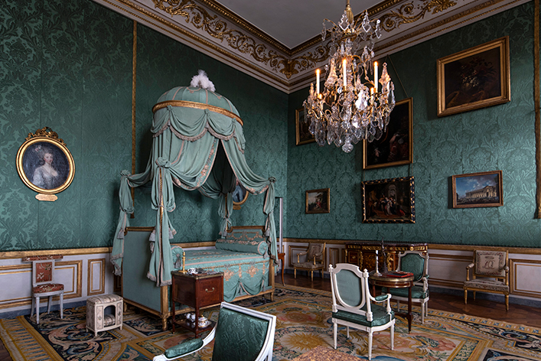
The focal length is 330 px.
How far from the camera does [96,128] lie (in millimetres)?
6314

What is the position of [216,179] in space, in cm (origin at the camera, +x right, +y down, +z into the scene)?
(-120, -2, 733)

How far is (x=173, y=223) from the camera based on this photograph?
731 cm

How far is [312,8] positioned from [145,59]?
4.01m

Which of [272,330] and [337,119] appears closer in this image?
[272,330]

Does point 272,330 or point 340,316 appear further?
point 340,316

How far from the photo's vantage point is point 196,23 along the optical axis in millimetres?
7936

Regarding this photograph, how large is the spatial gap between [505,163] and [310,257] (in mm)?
4961

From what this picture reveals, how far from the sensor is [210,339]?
2481mm

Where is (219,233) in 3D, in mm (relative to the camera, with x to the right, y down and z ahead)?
(-1139, 1201, 7515)

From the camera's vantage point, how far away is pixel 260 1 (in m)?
7.68

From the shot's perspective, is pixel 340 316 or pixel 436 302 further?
pixel 436 302

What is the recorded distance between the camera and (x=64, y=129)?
5.90 m

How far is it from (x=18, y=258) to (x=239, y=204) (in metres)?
4.77

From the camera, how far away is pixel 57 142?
228 inches

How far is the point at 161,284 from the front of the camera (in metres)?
4.69

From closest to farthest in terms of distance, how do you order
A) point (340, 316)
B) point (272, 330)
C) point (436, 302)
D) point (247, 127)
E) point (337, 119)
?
point (272, 330)
point (340, 316)
point (337, 119)
point (436, 302)
point (247, 127)

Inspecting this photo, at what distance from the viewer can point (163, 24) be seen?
7378 mm

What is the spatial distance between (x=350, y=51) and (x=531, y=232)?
4660 mm

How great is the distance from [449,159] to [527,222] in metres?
1.82

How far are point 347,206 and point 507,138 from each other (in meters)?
3.81

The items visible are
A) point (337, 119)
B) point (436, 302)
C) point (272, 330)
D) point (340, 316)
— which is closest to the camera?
point (272, 330)

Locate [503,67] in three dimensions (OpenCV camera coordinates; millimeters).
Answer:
(4554, -2209, 6517)
